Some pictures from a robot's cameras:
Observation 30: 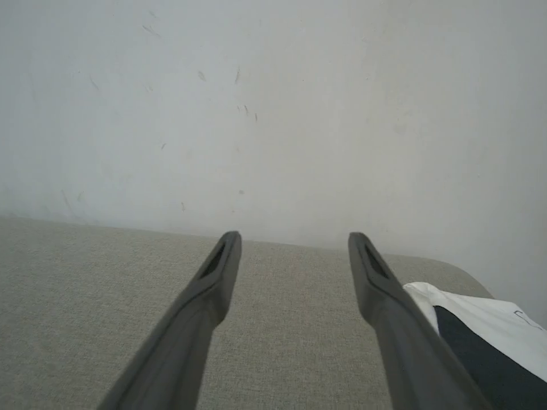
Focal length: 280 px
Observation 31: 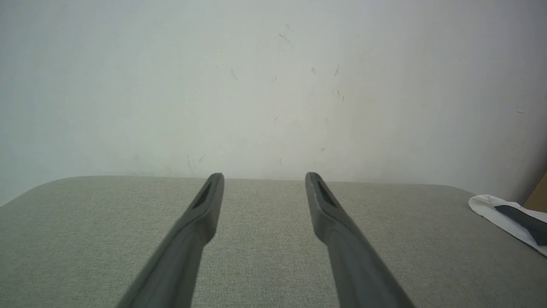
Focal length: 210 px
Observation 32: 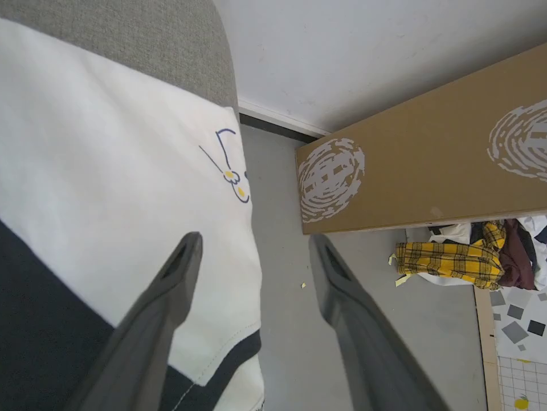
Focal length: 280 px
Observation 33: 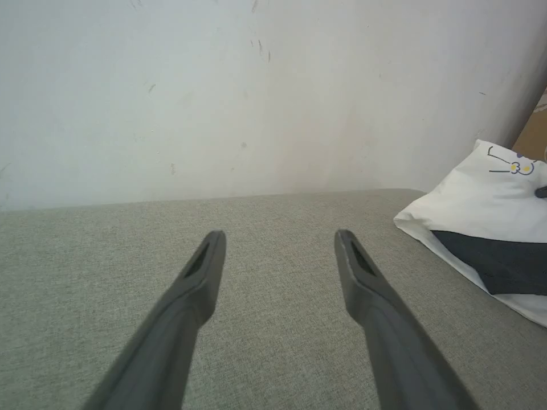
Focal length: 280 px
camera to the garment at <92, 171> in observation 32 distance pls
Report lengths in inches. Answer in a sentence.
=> It's roughly 6.0 inches from the lens.
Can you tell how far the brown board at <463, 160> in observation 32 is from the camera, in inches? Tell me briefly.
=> Somewhere near 20.2 inches.
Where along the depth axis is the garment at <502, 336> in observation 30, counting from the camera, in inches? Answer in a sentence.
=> It's 11.2 inches away.
